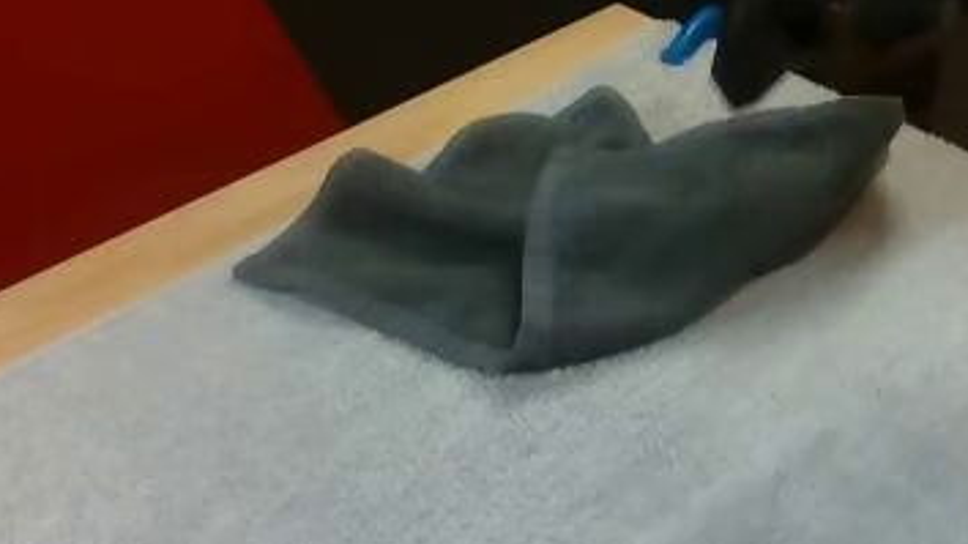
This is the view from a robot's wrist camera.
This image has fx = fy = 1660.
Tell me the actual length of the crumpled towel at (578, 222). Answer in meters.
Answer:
Around 0.226 meters, longest side.
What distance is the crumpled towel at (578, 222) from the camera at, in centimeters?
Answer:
It's about 57.5 centimeters away.
